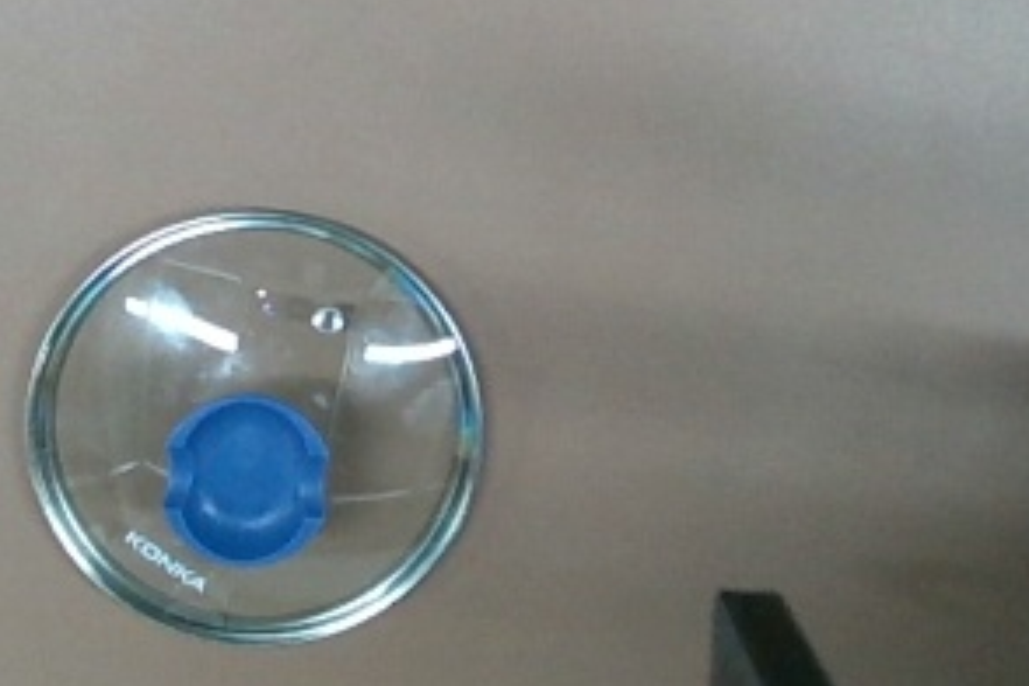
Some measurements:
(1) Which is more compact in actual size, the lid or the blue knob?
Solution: The blue knob
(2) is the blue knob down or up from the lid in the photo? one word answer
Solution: Down
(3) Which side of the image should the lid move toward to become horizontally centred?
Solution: Right
